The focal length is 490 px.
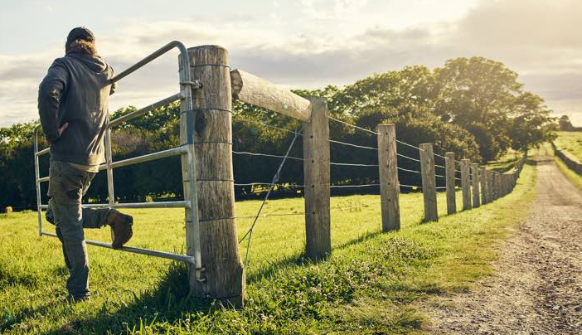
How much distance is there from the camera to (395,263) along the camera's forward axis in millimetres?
5684

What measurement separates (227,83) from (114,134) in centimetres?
3440

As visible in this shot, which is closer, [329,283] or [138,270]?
[329,283]

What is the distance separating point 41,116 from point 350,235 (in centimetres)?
571

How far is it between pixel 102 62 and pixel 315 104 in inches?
101

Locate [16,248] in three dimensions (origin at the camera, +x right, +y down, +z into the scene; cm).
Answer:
(-440, 129, 775)

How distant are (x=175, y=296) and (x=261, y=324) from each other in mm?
763

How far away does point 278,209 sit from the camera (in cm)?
1642

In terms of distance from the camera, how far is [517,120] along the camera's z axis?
6439 centimetres

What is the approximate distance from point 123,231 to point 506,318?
323cm

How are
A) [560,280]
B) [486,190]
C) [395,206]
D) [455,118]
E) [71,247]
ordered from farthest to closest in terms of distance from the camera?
[455,118] > [486,190] > [395,206] > [560,280] > [71,247]

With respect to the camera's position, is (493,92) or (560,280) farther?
(493,92)

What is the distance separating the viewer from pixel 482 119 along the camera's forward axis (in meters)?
60.1

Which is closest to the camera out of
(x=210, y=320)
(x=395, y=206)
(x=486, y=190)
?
(x=210, y=320)

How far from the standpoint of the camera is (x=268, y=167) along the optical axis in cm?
3348

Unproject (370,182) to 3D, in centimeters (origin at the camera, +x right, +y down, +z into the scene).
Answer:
(535, 98, 3326)

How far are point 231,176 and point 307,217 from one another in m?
2.31

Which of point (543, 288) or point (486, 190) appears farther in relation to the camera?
point (486, 190)

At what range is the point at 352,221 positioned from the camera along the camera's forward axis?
11.4 m

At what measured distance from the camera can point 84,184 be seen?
14.2ft

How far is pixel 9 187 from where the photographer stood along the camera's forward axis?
30293mm

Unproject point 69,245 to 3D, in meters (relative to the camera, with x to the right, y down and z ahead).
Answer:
(-1.90, 0.67, 4.16)

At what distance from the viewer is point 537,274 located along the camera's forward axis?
5.50 meters
